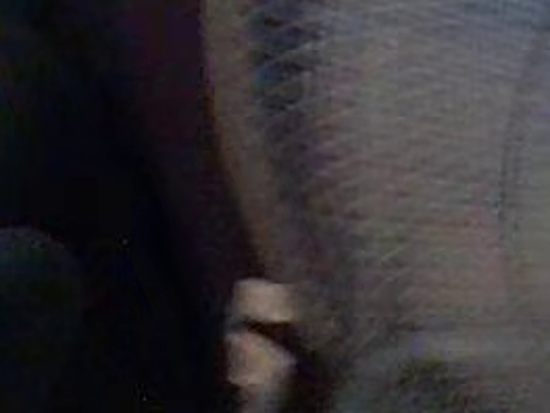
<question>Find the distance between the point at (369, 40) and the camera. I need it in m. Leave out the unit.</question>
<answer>0.26</answer>
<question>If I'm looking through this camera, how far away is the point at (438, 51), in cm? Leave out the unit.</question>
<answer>25</answer>
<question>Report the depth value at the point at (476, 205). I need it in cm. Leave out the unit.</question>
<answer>28</answer>
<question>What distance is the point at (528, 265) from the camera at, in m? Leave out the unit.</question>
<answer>0.28</answer>
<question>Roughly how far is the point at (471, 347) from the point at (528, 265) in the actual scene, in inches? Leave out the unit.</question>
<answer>2</answer>
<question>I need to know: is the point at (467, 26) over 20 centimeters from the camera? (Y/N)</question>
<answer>Y</answer>
